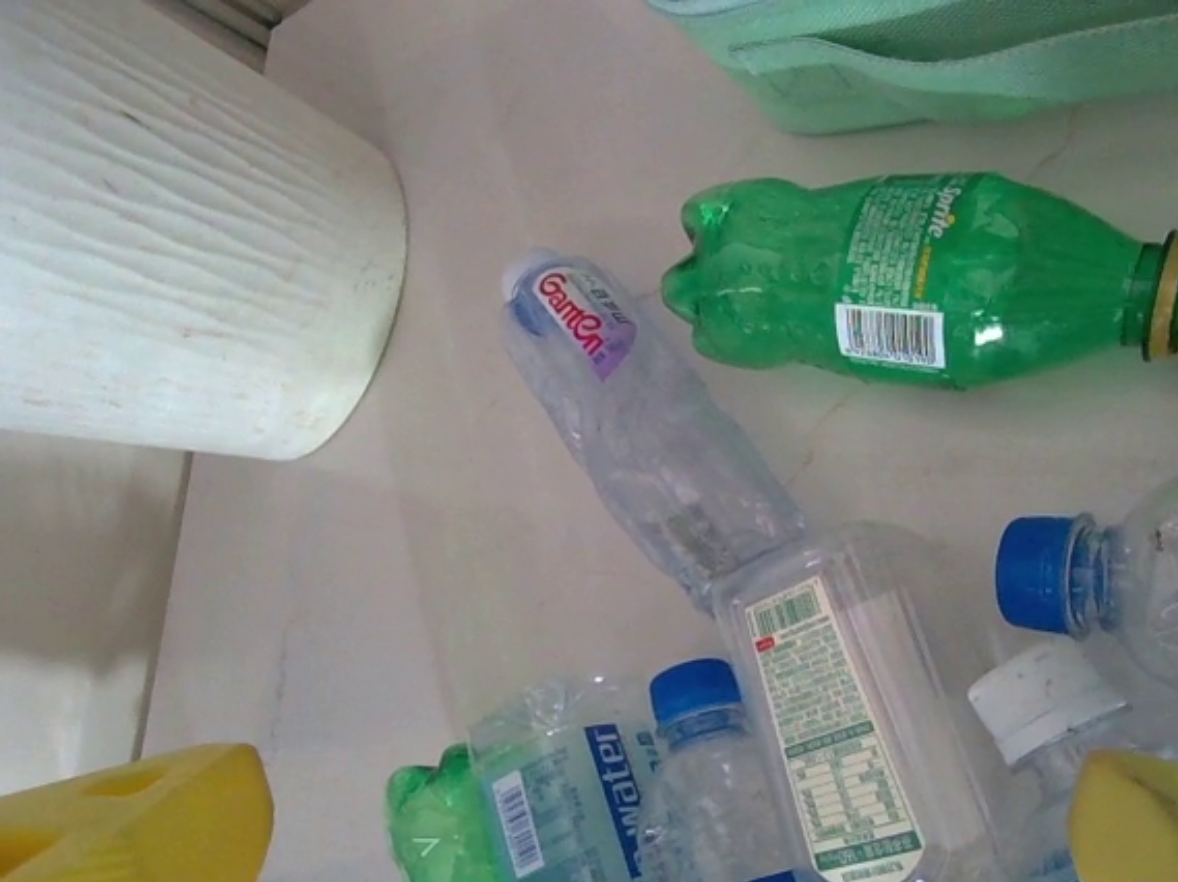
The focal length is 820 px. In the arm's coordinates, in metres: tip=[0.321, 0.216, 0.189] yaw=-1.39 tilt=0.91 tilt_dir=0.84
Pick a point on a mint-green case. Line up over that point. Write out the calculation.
Mint-green case: pixel (994, 52)
Spot straight below the gripper: (1005, 729)
Offset right in the picture ≈ 0.016 m
Offset up in the picture ≈ 0.167 m
Picture right, in the arm's axes = (cos(yaw), sin(yaw)) = (cos(-1.39), sin(-1.39)) = (0.180, -0.984)
Picture up, in the arm's axes = (-sin(yaw), cos(yaw)) = (0.984, 0.180)
Move = offset right × picture right + offset up × picture up = 0.016 × (0.180, -0.984) + 0.167 × (0.984, 0.180) = (0.167, 0.014) m
New position = tip + move = (0.321, 0.216) + (0.167, 0.014) = (0.488, 0.230) m
Length of the move = √(0.167² + 0.014²) = 0.168 m
Lined up before the move (within 0.02 m)? 0.168 ≥ 0.02, so no
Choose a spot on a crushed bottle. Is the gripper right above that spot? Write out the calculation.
Crushed bottle: pixel (642, 446)
Spot straight below the gripper: (1005, 729)
Offset right in the picture ≈ -0.109 m
Offset up in the picture ≈ 0.088 m
Picture right, in the arm's axes = (cos(yaw), sin(yaw)) = (cos(-1.39), sin(-1.39)) = (0.180, -0.984)
Picture up, in the arm's axes = (-sin(yaw), cos(yaw)) = (0.984, 0.180)
Move = offset right × picture right + offset up × picture up = -0.109 × (0.180, -0.984) + 0.088 × (0.984, 0.180) = (0.067, 0.123) m
New position = tip + move = (0.321, 0.216) + (0.067, 0.123) = (0.388, 0.339) m
Length of the move = √(0.067² + 0.123²) = 0.140 m
Lined up (within 0.02 m)? 0.140 ≥ 0.02, so no
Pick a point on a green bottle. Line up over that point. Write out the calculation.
Green bottle: pixel (932, 280)
Spot straight below the gripper: (1005, 729)
Offset right in the picture ≈ -0.005 m
Offset up in the picture ≈ 0.113 m
Picture right, in the arm's axes = (cos(yaw), sin(yaw)) = (cos(-1.39), sin(-1.39)) = (0.180, -0.984)
Picture up, in the arm's axes = (-sin(yaw), cos(yaw)) = (0.984, 0.180)
Move = offset right × picture right + offset up × picture up = -0.005 × (0.180, -0.984) + 0.113 × (0.984, 0.180) = (0.110, 0.025) m
New position = tip + move = (0.321, 0.216) + (0.110, 0.025) = (0.431, 0.241) m
Length of the move = √(0.110² + 0.025²) = 0.113 m
Lined up before the move (within 0.02 m)? 0.113 ≥ 0.02, so no
